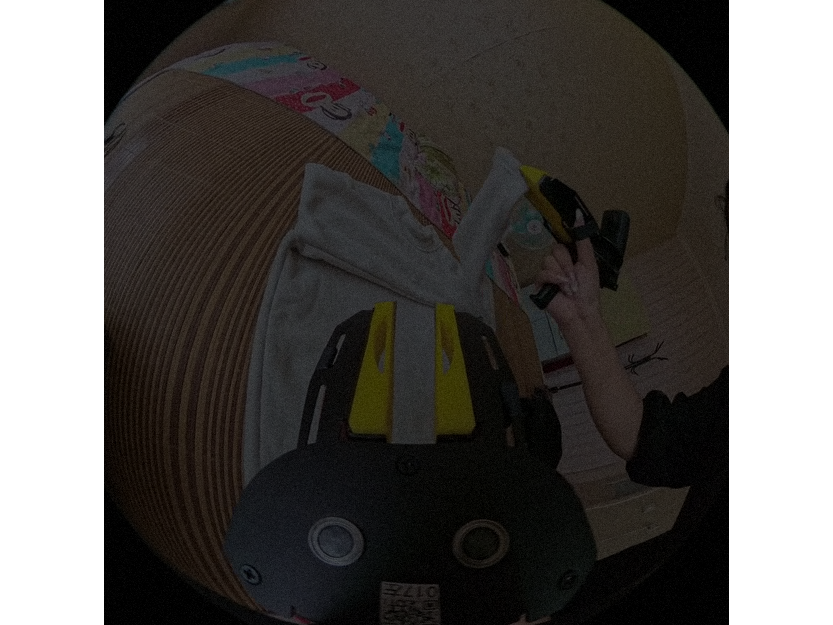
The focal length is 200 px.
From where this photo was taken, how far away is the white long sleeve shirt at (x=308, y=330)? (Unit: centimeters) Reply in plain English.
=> Along the camera's viewing axis, the white long sleeve shirt at (x=308, y=330) is 21.8 cm out.
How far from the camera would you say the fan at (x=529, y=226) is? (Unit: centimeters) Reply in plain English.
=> The camera sees the fan at (x=529, y=226) at a depth of 121.5 cm.
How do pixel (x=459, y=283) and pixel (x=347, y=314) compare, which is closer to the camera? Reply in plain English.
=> Of pixel (x=459, y=283) and pixel (x=347, y=314), nearest the camera position is pixel (x=347, y=314).
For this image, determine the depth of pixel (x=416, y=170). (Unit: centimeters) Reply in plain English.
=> Seen from the camera, pixel (x=416, y=170) lies at a depth of 77.4 cm.
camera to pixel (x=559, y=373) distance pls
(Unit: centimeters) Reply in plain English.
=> The photo places pixel (x=559, y=373) at a depth of 204.7 cm.
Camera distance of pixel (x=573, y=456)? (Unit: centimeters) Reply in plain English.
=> From where the picture was taken, pixel (x=573, y=456) is about 168.3 cm away.
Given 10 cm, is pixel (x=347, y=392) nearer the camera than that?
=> yes
